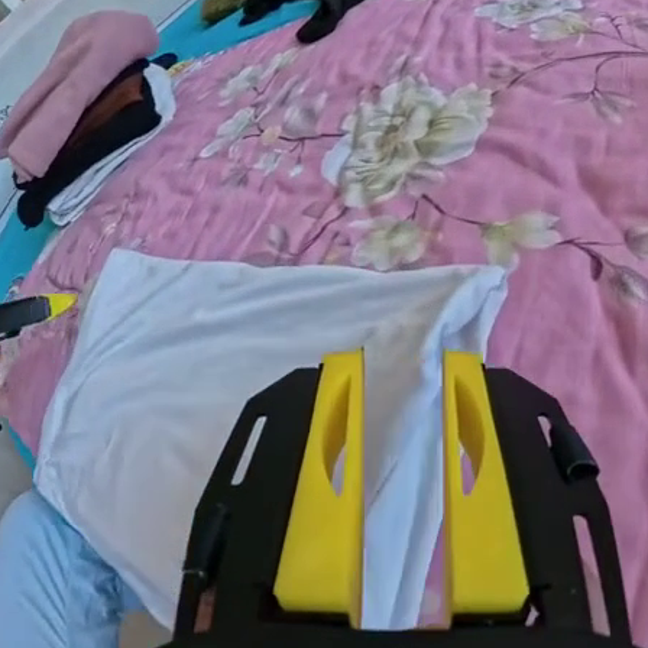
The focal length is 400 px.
* **closer: the spot at (316, 38) or the spot at (525, 276):** the spot at (525, 276)
* **the spot at (543, 172)–the spot at (525, 276) distance:** 8.9 centimetres
* **the spot at (645, 508) camera range:** 12.0 centimetres
* **distant one of the spot at (612, 287), the spot at (178, 308):** the spot at (178, 308)
* **more distant of the spot at (625, 456) / the spot at (543, 172):** the spot at (543, 172)
* **Euclidean the spot at (178, 308)–the spot at (625, 456):** 32.1 centimetres
